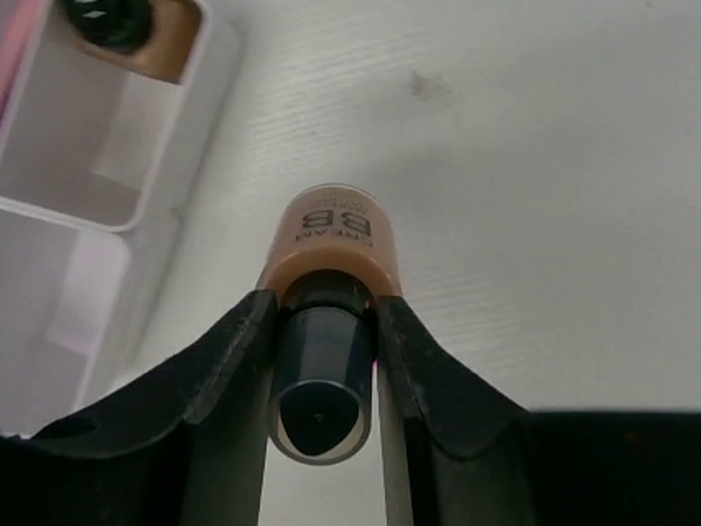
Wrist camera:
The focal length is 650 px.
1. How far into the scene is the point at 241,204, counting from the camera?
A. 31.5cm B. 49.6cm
A.
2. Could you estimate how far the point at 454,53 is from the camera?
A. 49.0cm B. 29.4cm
B.
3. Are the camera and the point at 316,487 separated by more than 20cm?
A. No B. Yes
B.
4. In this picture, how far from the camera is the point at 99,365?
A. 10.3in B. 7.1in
A.
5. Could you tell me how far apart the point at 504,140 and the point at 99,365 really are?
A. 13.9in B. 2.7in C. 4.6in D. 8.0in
D.
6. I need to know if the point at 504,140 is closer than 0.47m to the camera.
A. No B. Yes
B.
